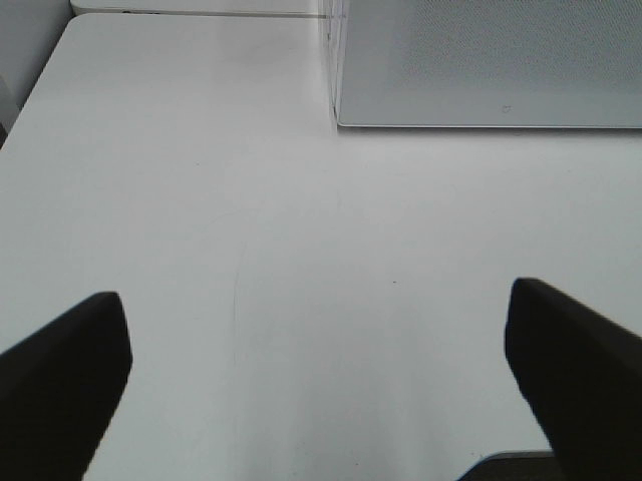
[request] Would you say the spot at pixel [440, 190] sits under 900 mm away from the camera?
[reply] Yes.
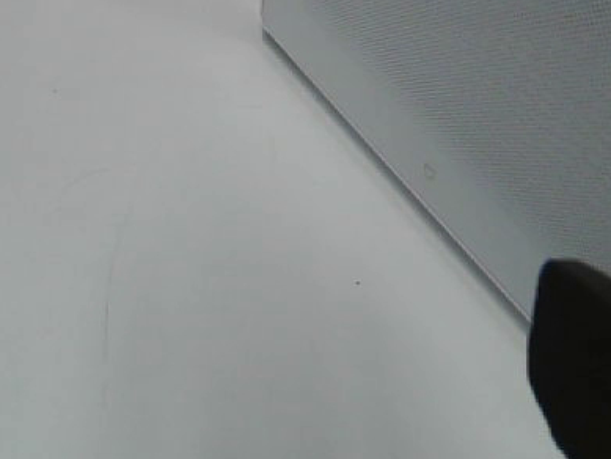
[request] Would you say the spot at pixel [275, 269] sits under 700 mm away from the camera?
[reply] Yes.
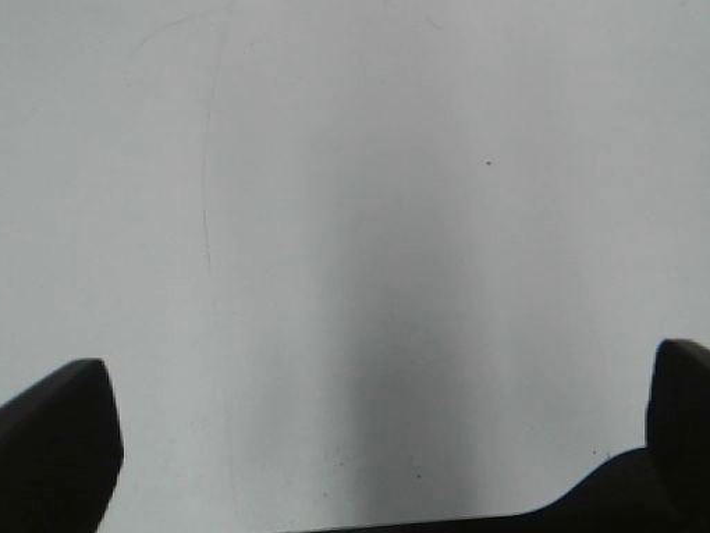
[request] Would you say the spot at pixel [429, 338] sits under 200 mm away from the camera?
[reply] No.
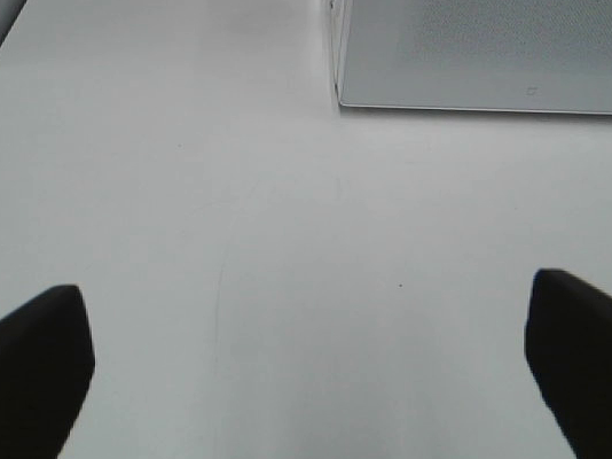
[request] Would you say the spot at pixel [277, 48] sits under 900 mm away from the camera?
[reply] Yes.
